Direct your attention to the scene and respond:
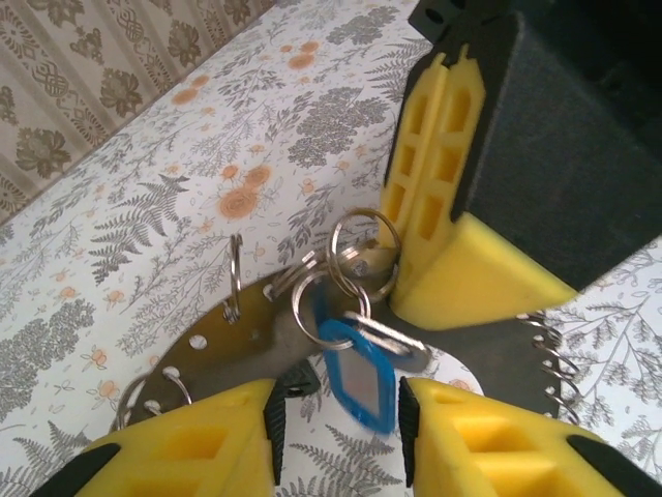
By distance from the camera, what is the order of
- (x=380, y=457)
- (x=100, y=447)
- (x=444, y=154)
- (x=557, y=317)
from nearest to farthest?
(x=100, y=447)
(x=444, y=154)
(x=380, y=457)
(x=557, y=317)

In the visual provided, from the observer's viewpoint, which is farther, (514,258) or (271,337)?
(271,337)

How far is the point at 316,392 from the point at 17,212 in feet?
1.627

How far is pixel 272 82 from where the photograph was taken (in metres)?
0.576

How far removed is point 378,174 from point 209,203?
0.615 ft

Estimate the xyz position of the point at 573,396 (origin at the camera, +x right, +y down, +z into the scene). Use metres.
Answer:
(0.158, 0.097, 0.264)

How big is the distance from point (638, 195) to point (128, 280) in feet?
1.374

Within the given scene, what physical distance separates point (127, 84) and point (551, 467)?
704mm

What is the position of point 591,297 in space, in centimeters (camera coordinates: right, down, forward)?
(19.5, 3.7, 30.3)

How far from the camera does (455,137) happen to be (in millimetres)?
85

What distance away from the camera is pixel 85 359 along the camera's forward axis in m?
0.353

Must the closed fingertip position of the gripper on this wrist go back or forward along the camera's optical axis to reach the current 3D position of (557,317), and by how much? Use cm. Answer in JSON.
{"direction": "forward", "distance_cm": 20.5}

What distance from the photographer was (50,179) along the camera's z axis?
1.820ft

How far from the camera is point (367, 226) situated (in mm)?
384

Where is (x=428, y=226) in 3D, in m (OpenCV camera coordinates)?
(0.022, -0.005, 0.094)

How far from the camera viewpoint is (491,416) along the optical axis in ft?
0.234

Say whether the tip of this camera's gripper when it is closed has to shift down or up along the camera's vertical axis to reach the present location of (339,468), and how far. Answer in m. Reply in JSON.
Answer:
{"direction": "down", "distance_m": 0.111}

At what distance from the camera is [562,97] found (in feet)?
0.240

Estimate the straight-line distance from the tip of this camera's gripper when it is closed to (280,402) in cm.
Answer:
1.5

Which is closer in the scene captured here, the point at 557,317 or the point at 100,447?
the point at 100,447

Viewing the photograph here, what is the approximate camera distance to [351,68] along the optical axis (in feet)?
1.832

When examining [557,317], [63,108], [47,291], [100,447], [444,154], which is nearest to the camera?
[100,447]

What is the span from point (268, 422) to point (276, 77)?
57.9 cm

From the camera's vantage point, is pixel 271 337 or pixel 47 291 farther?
pixel 47 291

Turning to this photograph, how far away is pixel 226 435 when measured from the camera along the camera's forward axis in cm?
6.8

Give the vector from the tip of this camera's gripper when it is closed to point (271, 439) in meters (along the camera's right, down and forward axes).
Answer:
(-0.015, 0.007, -0.007)

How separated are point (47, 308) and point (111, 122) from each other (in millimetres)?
326
